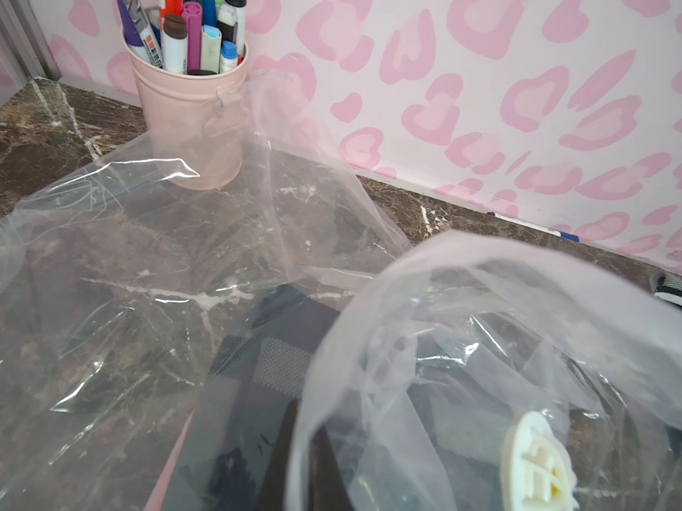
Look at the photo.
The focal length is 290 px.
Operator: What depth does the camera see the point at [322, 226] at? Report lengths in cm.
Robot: It's 31.9 cm away.
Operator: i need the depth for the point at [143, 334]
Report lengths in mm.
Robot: 209 mm.
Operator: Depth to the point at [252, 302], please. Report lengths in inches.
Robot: Close to 9.9 in.
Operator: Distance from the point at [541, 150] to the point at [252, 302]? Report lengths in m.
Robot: Around 0.392 m.
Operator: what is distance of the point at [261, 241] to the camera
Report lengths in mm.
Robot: Around 284 mm.
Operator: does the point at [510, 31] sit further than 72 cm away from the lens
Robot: Nope
